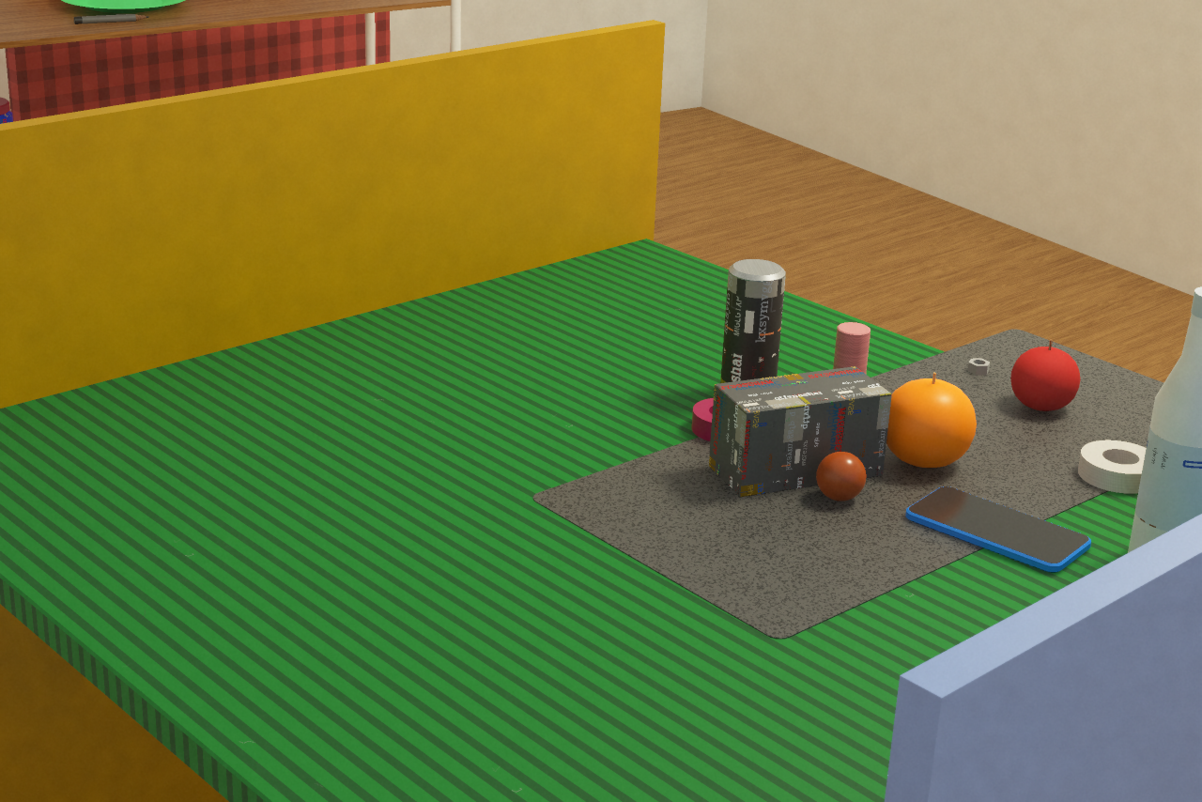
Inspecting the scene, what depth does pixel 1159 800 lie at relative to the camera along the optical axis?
0.858 metres

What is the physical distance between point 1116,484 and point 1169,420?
7.31 inches

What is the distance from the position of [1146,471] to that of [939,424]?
0.194 meters

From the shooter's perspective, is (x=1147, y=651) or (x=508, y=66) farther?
(x=508, y=66)

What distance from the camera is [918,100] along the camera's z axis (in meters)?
4.844

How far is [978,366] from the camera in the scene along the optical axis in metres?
1.827

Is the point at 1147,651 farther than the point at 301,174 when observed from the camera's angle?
No

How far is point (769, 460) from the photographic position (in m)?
1.557

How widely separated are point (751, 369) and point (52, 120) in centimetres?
66.9

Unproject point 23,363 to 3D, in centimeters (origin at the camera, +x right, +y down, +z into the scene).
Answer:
(-52.6, -3.4, 167.1)

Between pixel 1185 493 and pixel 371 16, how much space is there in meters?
2.139

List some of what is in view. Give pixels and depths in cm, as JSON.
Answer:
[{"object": "box", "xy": [795, 427], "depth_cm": 155.4}, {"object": "can", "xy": [752, 320], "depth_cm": 169.5}]

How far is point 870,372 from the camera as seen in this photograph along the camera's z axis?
1.830m

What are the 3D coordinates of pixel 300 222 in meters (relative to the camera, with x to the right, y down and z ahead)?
(-0.300, -0.179, 1.830)

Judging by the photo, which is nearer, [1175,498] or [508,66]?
[1175,498]

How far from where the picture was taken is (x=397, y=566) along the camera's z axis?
1.429 meters

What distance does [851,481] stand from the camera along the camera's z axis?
153.8 cm

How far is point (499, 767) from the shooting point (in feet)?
3.907
